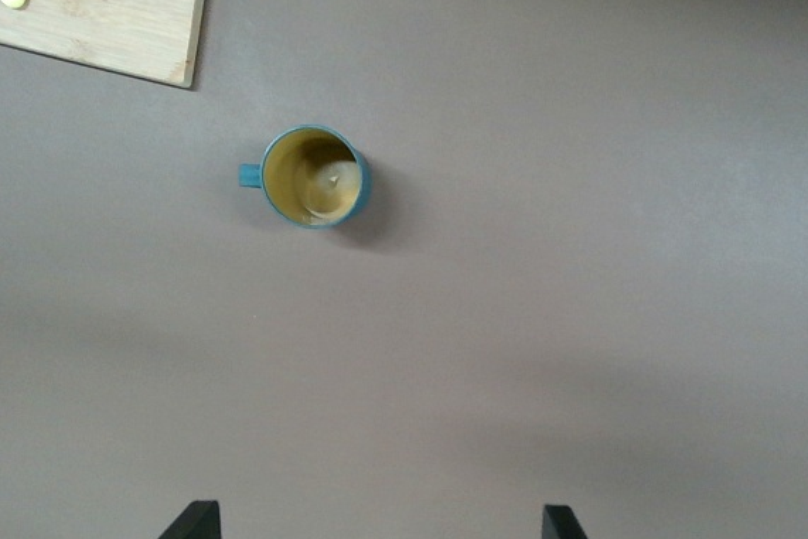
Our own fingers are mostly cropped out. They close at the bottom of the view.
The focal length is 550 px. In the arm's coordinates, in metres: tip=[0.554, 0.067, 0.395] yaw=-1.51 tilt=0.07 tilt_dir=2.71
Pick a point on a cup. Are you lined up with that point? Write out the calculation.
Cup: pixel (313, 177)
Going straight down, the gripper lands at: (419, 309)
Offset right in the image ≈ -0.101 m
Offset up in the image ≈ 0.130 m
Image right, in the arm's axes = (cos(yaw), sin(yaw)) = (cos(-1.51), sin(-1.51)) = (0.061, -0.998)
Image up, in the arm's axes = (-sin(yaw), cos(yaw)) = (0.998, 0.061)
Move = offset right × image right + offset up × image up = -0.101 × (0.061, -0.998) + 0.130 × (0.998, 0.061) = (0.124, 0.109) m
New position = tip + move = (0.554, 0.067) + (0.124, 0.109) = (0.678, 0.176) m
Length of the move = √(0.124² + 0.109²) = 0.165 m
Lined up (within 0.02 m)? 0.165 ≥ 0.02, so no
